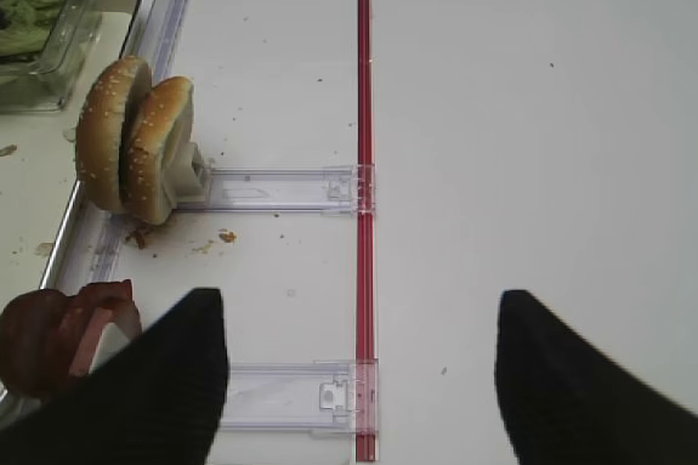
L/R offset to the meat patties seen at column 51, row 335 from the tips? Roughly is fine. 15 cm left, roughly.
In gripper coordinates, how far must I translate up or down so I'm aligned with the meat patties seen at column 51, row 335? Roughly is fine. Go 11 cm down.
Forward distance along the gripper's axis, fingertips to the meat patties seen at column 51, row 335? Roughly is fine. 14 cm forward.
